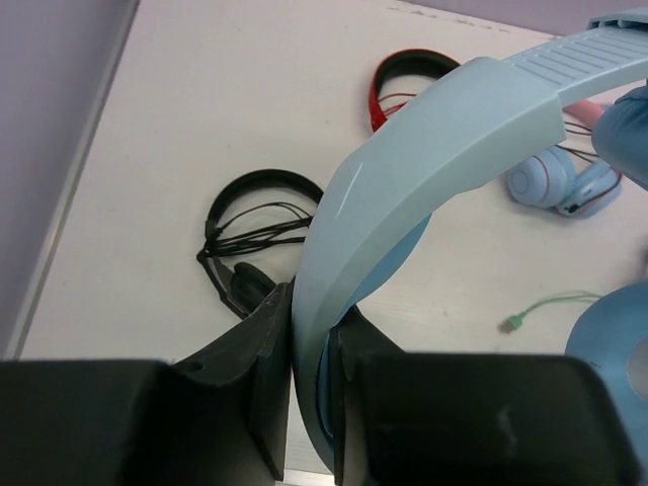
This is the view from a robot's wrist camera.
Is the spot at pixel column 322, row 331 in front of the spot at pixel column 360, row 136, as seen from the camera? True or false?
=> true
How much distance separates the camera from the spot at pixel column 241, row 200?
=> 515 millimeters
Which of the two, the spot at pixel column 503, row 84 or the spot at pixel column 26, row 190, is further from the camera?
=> the spot at pixel column 26, row 190
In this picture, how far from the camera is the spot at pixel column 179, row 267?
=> 492 millimeters
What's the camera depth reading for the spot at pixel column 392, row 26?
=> 613 millimeters
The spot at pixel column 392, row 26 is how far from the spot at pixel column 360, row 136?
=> 201 millimeters
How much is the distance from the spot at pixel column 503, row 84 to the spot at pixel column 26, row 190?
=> 565 millimeters
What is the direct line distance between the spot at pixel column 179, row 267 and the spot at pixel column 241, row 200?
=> 115 millimeters
